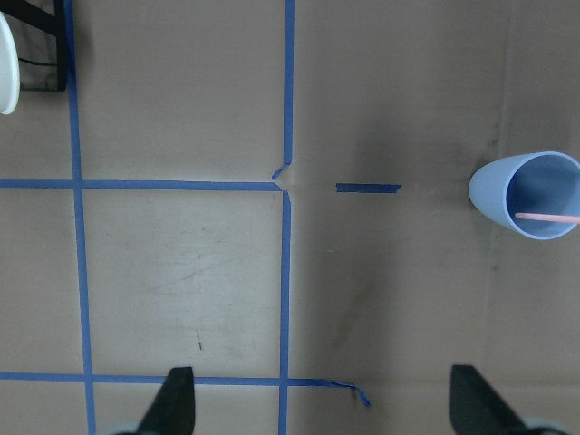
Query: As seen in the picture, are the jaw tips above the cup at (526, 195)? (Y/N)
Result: N.
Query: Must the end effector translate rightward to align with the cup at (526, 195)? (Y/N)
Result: Y
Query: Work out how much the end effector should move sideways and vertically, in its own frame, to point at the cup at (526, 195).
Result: Move 0.245 m to the right and 0.052 m up.
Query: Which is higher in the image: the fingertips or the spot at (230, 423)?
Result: The fingertips are higher in the image.
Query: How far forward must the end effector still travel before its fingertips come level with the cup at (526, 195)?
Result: That'd be 0.307 m.
